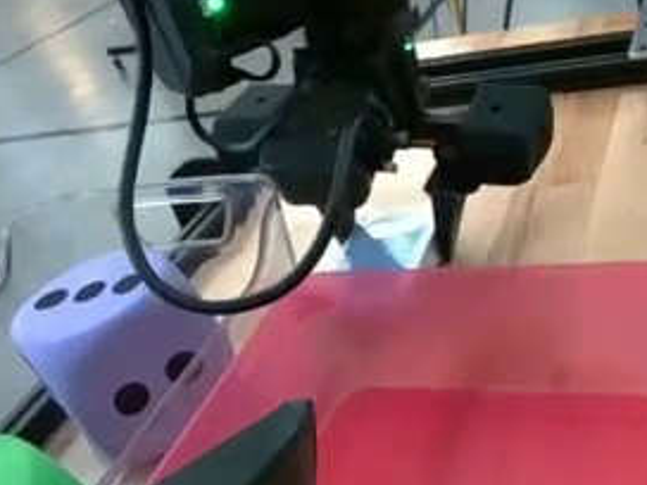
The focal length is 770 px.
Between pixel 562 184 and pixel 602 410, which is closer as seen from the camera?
pixel 602 410

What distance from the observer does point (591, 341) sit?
1.058 feet

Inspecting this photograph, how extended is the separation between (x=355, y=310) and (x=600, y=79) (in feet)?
1.16

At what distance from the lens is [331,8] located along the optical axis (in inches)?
14.22

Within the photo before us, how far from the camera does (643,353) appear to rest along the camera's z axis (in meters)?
0.31

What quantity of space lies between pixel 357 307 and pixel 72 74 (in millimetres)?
4961

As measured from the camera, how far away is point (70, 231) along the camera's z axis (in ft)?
1.55

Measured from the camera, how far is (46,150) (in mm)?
3904

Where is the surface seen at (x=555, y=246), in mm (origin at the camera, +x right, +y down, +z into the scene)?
(138, 2, 445)

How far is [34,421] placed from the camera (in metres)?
0.44

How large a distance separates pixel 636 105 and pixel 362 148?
0.30 m

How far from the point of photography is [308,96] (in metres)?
0.39

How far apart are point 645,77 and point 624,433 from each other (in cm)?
37.0

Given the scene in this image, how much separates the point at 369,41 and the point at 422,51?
43.7 centimetres

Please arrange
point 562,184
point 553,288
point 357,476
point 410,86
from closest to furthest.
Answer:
1. point 553,288
2. point 357,476
3. point 410,86
4. point 562,184

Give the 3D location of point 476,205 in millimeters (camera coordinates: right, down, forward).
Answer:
(104, -25, 515)

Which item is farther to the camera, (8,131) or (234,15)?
(8,131)

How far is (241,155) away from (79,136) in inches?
145.26

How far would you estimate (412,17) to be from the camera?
0.38 meters

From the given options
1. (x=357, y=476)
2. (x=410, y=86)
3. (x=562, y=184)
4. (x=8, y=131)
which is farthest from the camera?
(x=8, y=131)

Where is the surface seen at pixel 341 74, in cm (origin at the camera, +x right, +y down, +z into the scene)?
(1.0, -8.1, 38.2)

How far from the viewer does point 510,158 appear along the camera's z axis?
37.7 cm

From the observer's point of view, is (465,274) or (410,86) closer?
(465,274)
